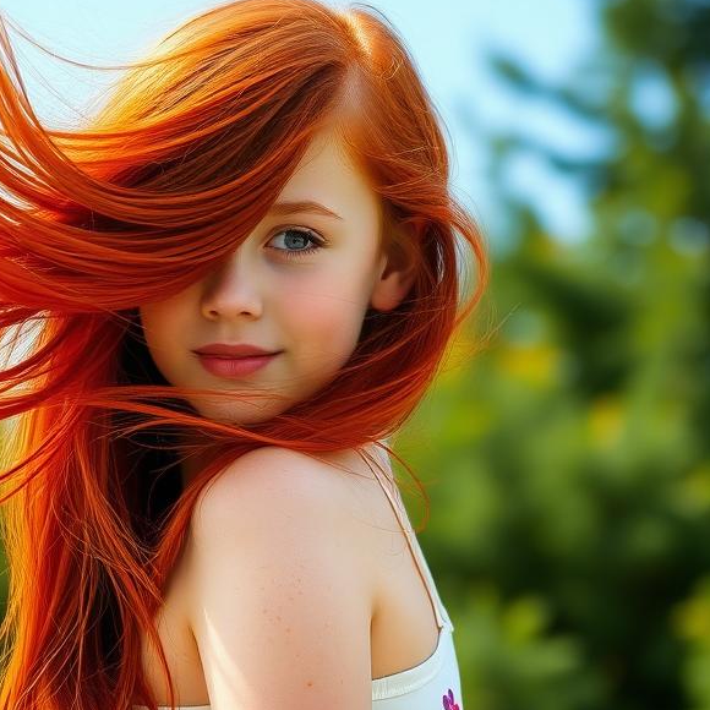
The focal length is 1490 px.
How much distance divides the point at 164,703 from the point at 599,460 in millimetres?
4766

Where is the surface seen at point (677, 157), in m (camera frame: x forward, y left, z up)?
(7.12, -1.50, 0.92)

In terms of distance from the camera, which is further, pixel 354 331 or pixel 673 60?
pixel 673 60

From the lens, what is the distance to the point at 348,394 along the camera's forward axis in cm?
111

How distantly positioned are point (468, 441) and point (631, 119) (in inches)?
89.1

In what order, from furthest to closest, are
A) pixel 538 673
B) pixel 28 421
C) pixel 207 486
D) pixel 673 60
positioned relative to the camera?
pixel 673 60, pixel 538 673, pixel 28 421, pixel 207 486

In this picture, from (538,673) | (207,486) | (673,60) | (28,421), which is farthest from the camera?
(673,60)

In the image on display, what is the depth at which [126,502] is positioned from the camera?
44.4 inches

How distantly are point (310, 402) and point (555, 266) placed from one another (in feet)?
18.6

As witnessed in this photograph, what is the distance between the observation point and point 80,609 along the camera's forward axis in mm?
1100

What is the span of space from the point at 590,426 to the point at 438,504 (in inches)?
26.4

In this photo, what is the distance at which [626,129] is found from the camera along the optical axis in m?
7.17

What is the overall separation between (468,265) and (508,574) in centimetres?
458

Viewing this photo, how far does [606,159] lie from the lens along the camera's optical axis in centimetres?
737

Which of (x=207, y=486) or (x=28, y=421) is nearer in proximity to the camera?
(x=207, y=486)

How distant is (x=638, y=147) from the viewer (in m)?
7.09

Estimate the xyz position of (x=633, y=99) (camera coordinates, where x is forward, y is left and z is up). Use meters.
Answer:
(7.21, -1.31, 1.21)

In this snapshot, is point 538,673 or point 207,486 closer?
point 207,486

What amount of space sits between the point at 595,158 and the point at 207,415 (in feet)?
21.5

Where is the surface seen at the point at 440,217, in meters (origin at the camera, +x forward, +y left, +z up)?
(1.18, -0.07, 0.11)

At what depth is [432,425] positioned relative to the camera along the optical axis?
5.71 metres

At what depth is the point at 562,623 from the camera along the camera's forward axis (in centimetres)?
588

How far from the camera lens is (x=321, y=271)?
1063 mm
